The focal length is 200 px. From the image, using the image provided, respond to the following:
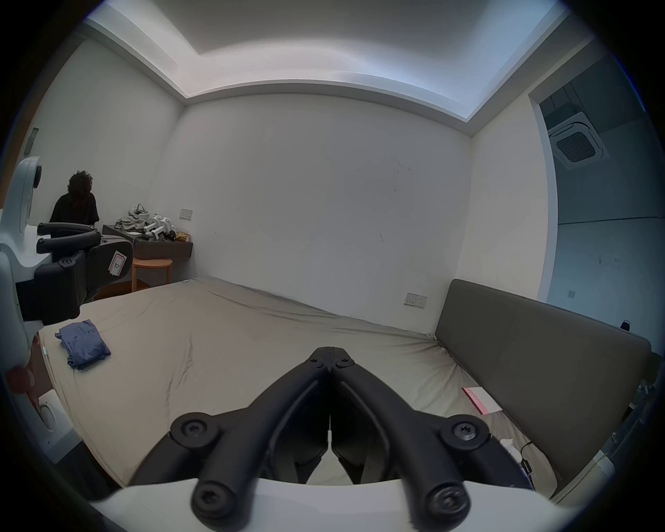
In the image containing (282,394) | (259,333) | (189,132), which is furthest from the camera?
(189,132)

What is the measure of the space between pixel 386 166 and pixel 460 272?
3.370 ft

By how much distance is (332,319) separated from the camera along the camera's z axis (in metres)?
1.361

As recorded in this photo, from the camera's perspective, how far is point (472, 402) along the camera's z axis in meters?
0.594

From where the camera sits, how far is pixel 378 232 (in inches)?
56.50

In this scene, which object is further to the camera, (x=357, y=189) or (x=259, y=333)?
(x=357, y=189)

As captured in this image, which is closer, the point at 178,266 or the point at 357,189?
the point at 357,189

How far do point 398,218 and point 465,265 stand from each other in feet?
2.118

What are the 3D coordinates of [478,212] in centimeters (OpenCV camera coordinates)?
(112.6, -41.8, 120.6)

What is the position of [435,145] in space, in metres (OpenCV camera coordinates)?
(0.892, -1.042, 1.341)

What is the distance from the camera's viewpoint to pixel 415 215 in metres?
1.405

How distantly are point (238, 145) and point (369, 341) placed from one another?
1934 mm

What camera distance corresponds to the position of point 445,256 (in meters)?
1.405

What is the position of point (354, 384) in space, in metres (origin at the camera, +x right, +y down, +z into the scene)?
(0.009, 0.049, 0.072)

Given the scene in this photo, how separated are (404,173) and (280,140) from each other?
106.9 centimetres

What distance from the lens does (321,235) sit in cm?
146.4

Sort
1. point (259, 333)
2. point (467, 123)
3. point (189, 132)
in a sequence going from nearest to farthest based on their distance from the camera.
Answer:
point (259, 333)
point (467, 123)
point (189, 132)

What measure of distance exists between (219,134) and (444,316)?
2.622 m

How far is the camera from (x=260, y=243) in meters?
1.500

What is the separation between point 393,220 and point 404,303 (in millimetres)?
654

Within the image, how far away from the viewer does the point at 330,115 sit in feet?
4.531

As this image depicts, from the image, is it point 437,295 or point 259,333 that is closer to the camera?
point 259,333

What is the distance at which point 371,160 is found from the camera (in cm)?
139.5
